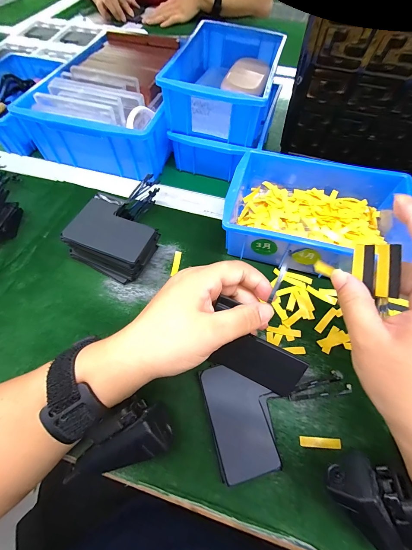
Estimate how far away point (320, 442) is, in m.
0.212
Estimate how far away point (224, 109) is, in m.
0.322
